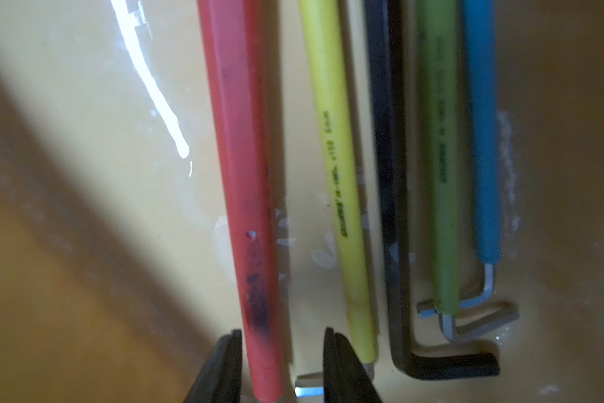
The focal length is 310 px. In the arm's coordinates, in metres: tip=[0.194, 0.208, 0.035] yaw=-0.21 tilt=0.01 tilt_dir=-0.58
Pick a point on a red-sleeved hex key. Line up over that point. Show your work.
Red-sleeved hex key: pixel (231, 67)
Where the gripper would land: (280, 324)
Gap right in the image ≈ -0.011 m
Gap up in the image ≈ 0.075 m
Image right, in the arm's axes = (cos(yaw), sin(yaw)) = (cos(-0.21), sin(-0.21)) = (0.978, -0.208)
Image up, in the arm's axes = (-sin(yaw), cos(yaw)) = (0.208, 0.978)
Move = gap right × image right + gap up × image up = -0.011 × (0.978, -0.208) + 0.075 × (0.208, 0.978) = (0.005, 0.076) m
Target = tip + move = (0.194, 0.208) + (0.005, 0.076) = (0.199, 0.284) m
Distance to move = √(0.005² + 0.076²) = 0.076 m
Lined up already (within 0.02 m)? 0.076 ≥ 0.02, so no
